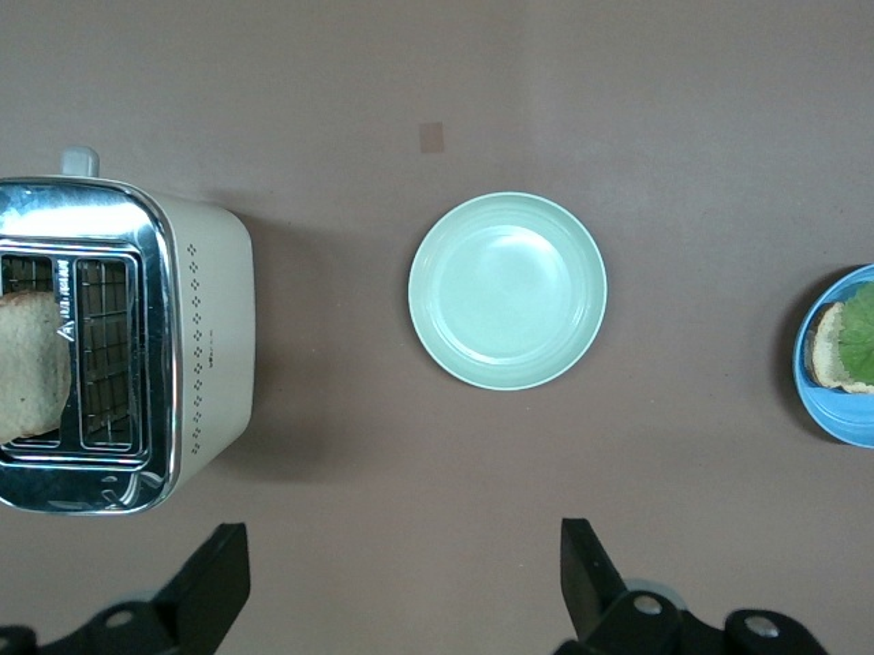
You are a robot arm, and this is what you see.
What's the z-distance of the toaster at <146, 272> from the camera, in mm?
367 mm.
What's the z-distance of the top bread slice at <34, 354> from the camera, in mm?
371 mm.
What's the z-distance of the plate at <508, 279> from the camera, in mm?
542 mm.
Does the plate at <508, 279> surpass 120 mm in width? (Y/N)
Y
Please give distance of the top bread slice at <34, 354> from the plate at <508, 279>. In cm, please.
Somewhere around 40.2 cm.
